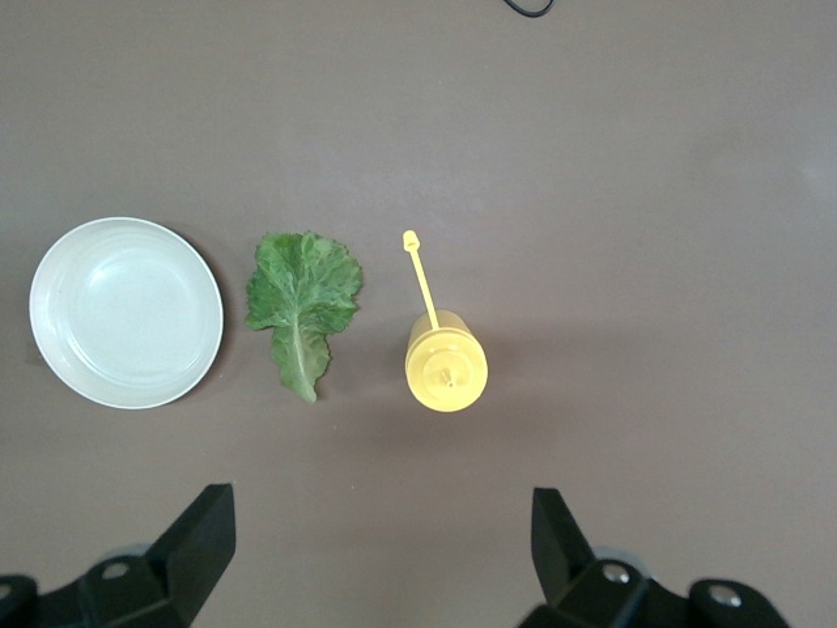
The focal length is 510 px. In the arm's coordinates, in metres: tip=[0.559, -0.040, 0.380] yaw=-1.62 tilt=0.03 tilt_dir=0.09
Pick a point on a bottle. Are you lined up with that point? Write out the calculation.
Bottle: pixel (445, 368)
Spot straight below the gripper: (405, 371)
Offset right in the picture ~ 0.029 m
Offset up in the picture ~ 0.003 m
Picture right, in the arm's axes = (cos(yaw), sin(yaw)) = (cos(-1.62), sin(-1.62)) = (-0.049, -0.999)
Picture up, in the arm's axes = (-sin(yaw), cos(yaw)) = (0.999, -0.049)
Move = offset right * picture right + offset up * picture up = 0.029 * (-0.049, -0.999) + 0.003 * (0.999, -0.049) = (0.002, -0.029) m
New position = tip + move = (0.559, -0.040) + (0.002, -0.029) = (0.561, -0.069) m
Length of the move = sqrt(0.002**2 + (-0.029)**2) = 0.029 m
Lined up (within 0.02 m)? 0.029 >= 0.02, so no
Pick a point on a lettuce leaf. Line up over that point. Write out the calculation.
Lettuce leaf: pixel (302, 305)
Spot straight below the gripper: (405, 371)
Offset right in the picture ~ -0.108 m
Offset up in the picture ~ 0.042 m
Picture right, in the arm's axes = (cos(yaw), sin(yaw)) = (cos(-1.62), sin(-1.62)) = (-0.049, -0.999)
Picture up, in the arm's axes = (-sin(yaw), cos(yaw)) = (0.999, -0.049)
Move = offset right * picture right + offset up * picture up = -0.108 * (-0.049, -0.999) + 0.042 * (0.999, -0.049) = (0.047, 0.106) m
New position = tip + move = (0.559, -0.040) + (0.047, 0.106) = (0.606, 0.066) m
Length of the move = sqrt(0.047**2 + 0.106**2) = 0.116 m
Already lined up (within 0.02 m)? 0.116 >= 0.02, so no
